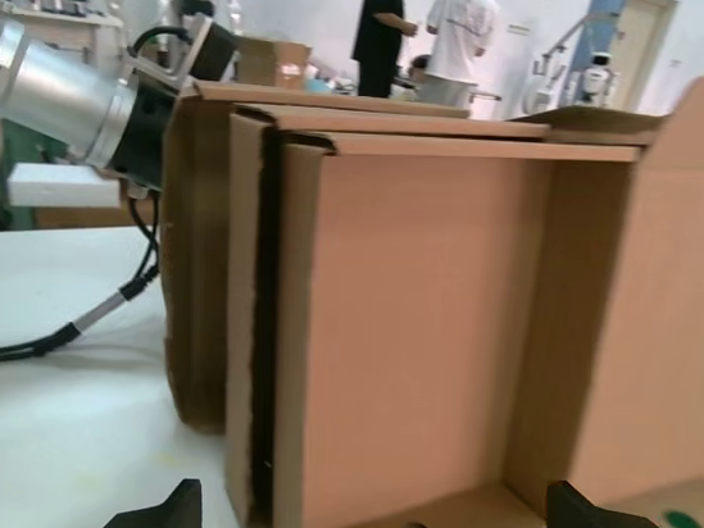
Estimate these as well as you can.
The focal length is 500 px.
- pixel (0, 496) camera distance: 29.2cm
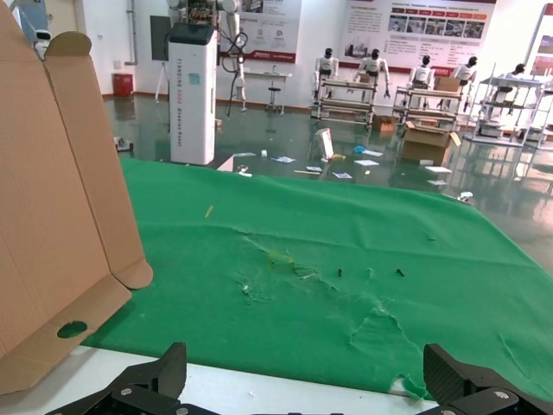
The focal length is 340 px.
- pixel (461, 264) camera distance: 50.8cm
